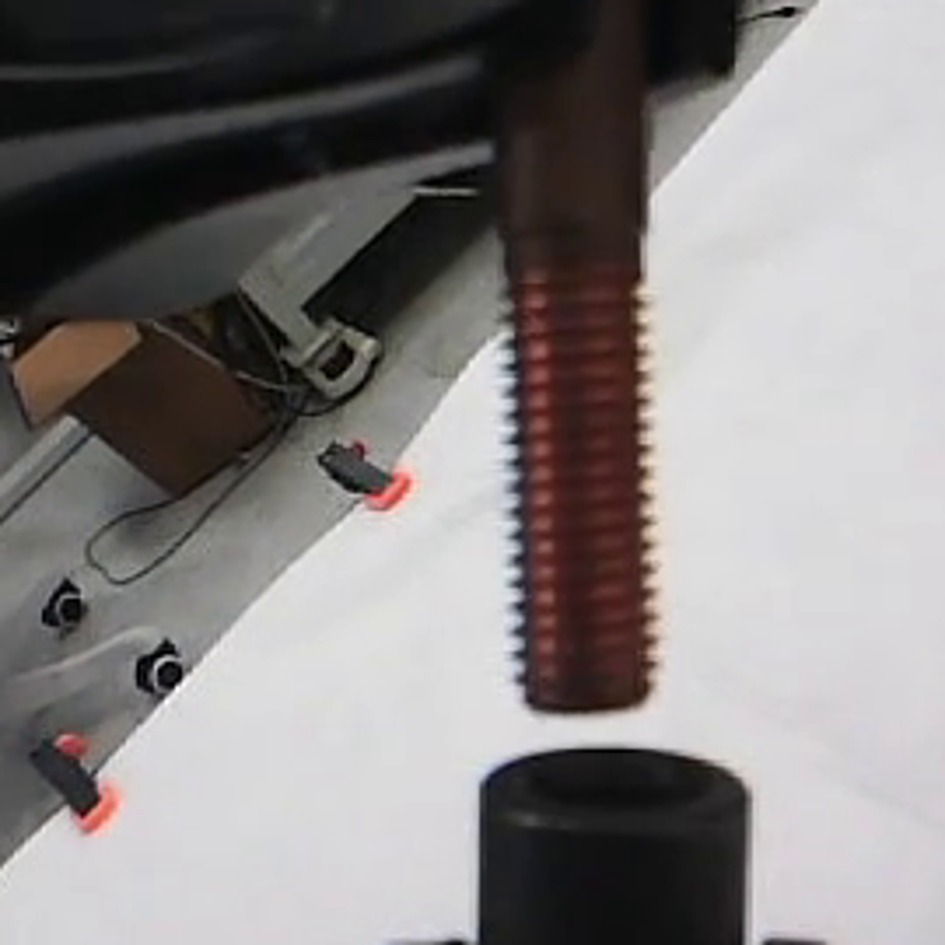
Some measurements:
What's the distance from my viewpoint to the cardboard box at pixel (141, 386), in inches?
87
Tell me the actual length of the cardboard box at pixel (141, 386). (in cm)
29
